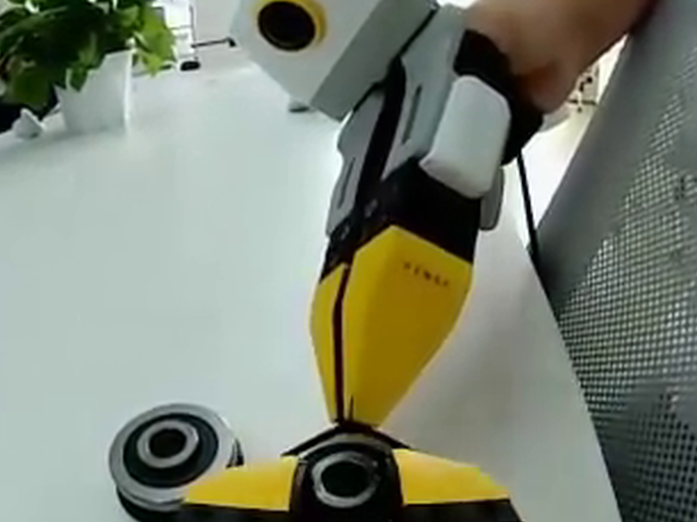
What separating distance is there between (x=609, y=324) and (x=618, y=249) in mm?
40

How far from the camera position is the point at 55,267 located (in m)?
0.289

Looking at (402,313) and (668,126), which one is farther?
(668,126)

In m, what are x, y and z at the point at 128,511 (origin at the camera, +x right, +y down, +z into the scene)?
(-0.070, 0.081, 0.128)

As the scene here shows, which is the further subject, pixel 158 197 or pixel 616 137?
pixel 158 197

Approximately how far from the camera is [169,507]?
12.1 cm

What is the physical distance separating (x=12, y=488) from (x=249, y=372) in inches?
4.41

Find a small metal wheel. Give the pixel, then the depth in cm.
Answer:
(345, 486), 12.0 cm

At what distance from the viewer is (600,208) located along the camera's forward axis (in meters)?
0.243

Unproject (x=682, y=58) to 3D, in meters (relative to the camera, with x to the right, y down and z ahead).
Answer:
(0.174, -0.104, 0.191)

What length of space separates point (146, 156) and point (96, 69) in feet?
0.935

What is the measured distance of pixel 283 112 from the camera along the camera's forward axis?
697 millimetres

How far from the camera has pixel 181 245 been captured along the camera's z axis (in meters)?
0.310

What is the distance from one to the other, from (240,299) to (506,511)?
0.189 m

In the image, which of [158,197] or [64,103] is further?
[64,103]

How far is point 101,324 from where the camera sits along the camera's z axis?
9.05 inches

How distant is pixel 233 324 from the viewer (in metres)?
0.228

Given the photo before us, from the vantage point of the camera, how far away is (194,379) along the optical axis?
0.631 feet
